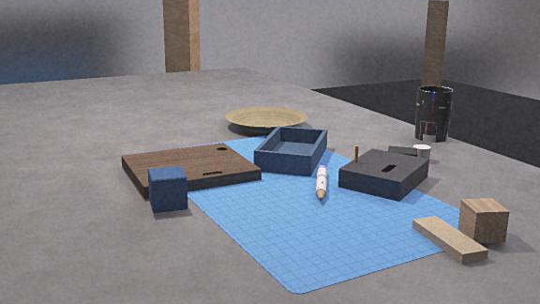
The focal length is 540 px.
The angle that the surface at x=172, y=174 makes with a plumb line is 88 deg.
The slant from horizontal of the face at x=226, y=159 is 0 deg.
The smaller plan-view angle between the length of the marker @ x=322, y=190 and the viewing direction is 6 deg.
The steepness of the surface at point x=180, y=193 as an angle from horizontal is 90 deg.
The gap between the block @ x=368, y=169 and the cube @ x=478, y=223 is 87 millimetres.
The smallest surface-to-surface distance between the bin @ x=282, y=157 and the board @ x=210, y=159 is 6 millimetres.
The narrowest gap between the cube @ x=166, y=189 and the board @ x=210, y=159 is 4 millimetres.
